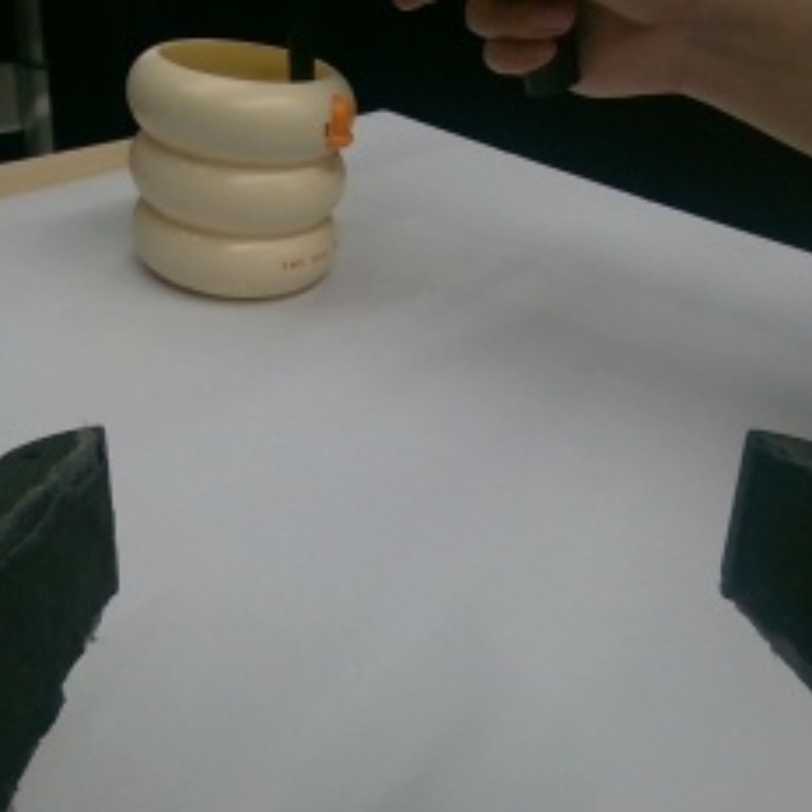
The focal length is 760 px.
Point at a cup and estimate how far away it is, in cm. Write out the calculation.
Pixel: (236, 162)
Edge pixels: (131, 168), (344, 168)
Apparent size = 344 − 131 = 213 px
Physical size ≈ 9.7 cm
Distance from the camera = focal length × physical size ÷ apparent size = 760 × 9.7 ÷ 213 = 34.6 cm
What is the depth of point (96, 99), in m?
2.186
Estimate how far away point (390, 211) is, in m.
0.487
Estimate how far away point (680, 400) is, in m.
0.356
